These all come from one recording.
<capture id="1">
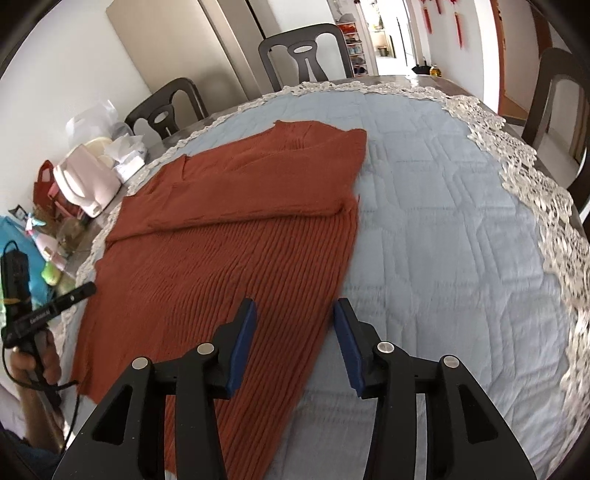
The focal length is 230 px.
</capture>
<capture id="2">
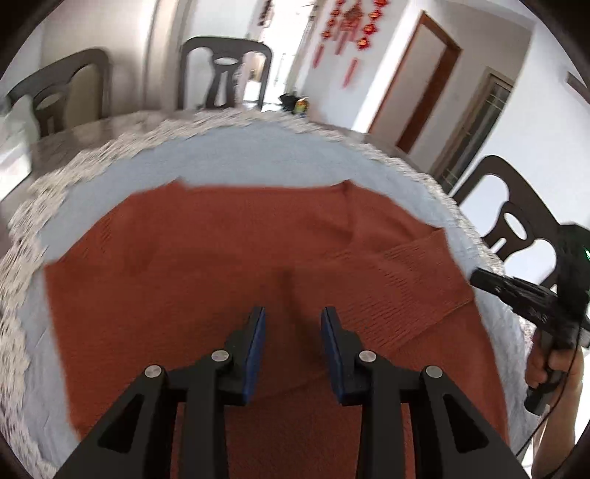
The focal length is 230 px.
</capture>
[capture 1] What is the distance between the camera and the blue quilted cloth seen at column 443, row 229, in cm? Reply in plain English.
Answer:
It's 12.9 cm away.
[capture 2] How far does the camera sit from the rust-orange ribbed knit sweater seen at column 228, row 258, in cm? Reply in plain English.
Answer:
Roughly 14.9 cm.
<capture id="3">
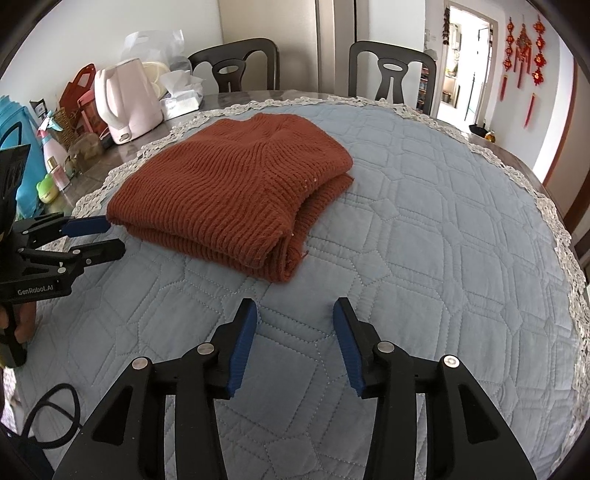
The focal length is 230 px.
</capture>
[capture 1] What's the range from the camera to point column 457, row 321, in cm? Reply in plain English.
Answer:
About 9.5 cm from the camera.
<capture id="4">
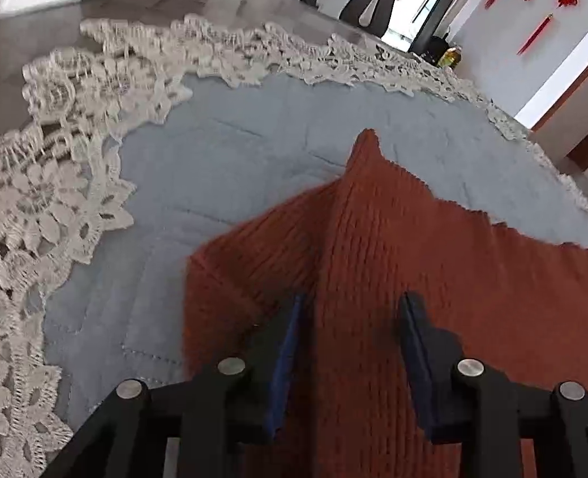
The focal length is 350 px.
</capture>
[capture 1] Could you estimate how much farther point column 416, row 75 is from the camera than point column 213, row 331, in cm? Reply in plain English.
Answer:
Close to 22.0 cm.
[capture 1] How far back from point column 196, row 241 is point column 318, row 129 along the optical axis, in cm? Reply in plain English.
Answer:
4.7 cm behind.
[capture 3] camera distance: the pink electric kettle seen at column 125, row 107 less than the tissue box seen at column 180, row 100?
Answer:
Yes
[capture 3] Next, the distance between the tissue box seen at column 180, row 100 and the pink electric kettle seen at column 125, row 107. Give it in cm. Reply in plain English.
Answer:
14.1 cm
